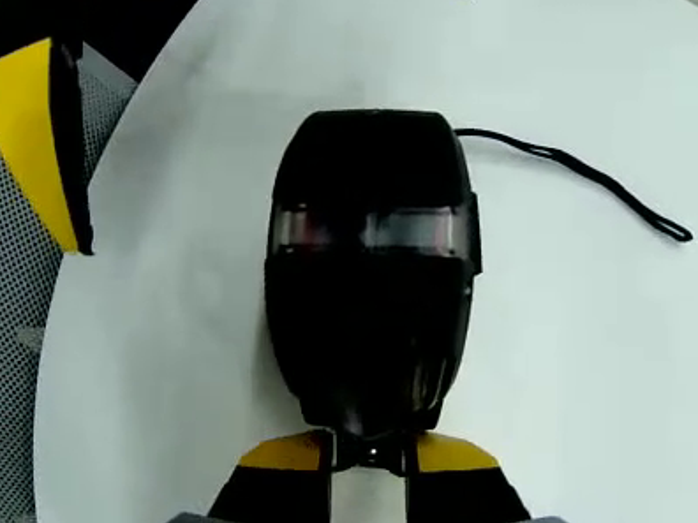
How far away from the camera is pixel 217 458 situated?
0.132m

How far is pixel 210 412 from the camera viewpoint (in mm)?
139

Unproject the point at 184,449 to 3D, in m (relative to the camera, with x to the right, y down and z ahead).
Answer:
(-0.071, 0.080, 0.134)

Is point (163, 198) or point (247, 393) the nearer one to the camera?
point (247, 393)

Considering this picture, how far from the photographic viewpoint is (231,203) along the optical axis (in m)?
0.172

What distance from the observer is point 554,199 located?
0.156 metres

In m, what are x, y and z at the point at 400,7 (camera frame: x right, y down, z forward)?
(0.034, -0.179, 0.217)

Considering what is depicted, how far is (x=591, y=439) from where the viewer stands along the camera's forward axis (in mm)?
118

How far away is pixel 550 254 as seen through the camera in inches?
5.80

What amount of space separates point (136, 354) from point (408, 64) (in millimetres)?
211

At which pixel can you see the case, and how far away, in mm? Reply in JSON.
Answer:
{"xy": [369, 272], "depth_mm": 67}

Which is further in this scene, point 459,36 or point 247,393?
point 459,36

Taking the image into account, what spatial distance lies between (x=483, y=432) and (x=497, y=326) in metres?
0.043

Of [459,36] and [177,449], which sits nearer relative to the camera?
[177,449]

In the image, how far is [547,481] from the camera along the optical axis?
11.5 centimetres

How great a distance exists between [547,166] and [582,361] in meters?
0.096

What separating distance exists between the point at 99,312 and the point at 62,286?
1.54 inches

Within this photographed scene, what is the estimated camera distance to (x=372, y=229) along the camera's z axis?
0.067 m
